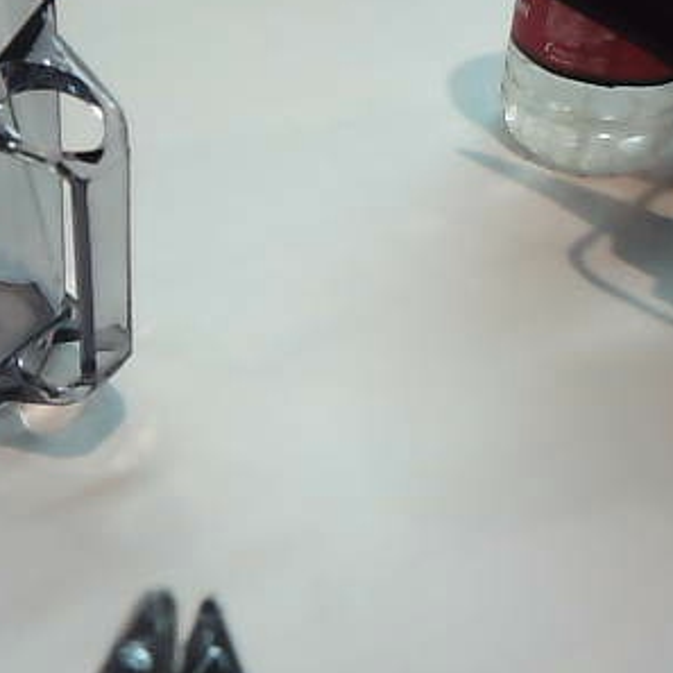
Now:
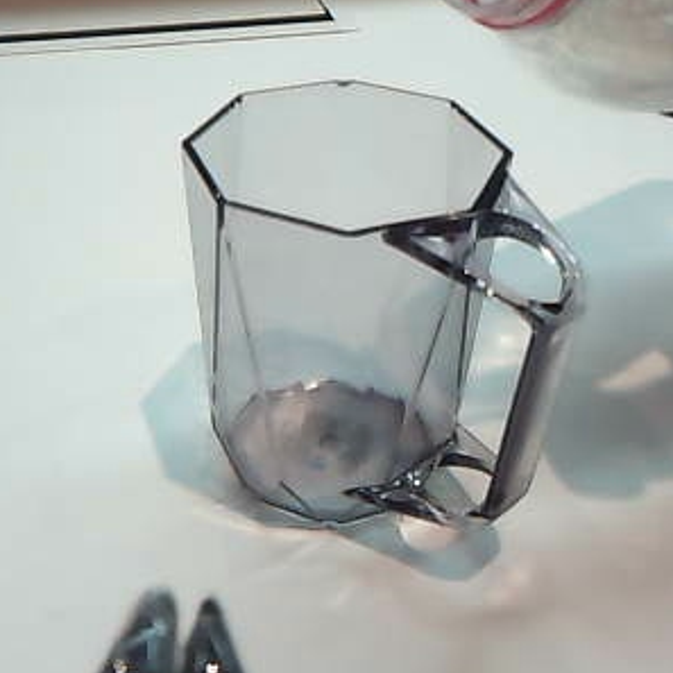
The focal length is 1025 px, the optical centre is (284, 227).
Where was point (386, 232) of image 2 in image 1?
out of view
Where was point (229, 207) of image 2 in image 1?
out of view
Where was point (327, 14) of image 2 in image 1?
out of view
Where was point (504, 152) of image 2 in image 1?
out of view
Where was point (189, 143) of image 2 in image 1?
out of view
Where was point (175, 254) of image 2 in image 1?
out of view
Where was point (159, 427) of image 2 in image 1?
out of view
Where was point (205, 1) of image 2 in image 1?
out of view
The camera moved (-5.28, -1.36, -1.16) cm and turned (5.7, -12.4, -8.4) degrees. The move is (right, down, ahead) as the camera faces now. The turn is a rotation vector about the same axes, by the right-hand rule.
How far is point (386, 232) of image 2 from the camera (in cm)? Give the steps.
Same point in image 1: out of view, so can't triangulate
Estimated depth ~ 23.3 cm
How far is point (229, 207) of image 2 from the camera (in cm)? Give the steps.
Same point in image 1: out of view, so can't triangulate
Estimated depth ~ 24.1 cm
